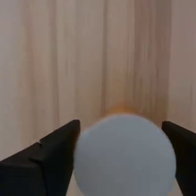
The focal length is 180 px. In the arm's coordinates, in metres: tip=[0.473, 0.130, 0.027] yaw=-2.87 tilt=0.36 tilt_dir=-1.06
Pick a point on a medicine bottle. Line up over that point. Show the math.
Medicine bottle: at (123, 152)
Spot straight below the gripper: (124, 130)
Offset right in the image ≈ -0.001 m
Offset up in the image ≈ -0.003 m
Image right, in the arm's axes = (cos(yaw), sin(yaw)) = (cos(-2.87), sin(-2.87)) = (-0.963, -0.268)
Image up, in the arm's axes = (-sin(yaw), cos(yaw)) = (0.268, -0.963)
Move = offset right × image right + offset up × image up = -0.001 × (-0.963, -0.268) + (-0.003) × (0.268, -0.963) = (0.000, 0.003) m
Target = tip + move = (0.473, 0.130) + (0.000, 0.003) = (0.473, 0.133) m
Distance to move = √(0.000² + 0.003²) = 0.003 m
Lined up to begin with (within 0.02 m)? 0.003 < 0.02, so yes
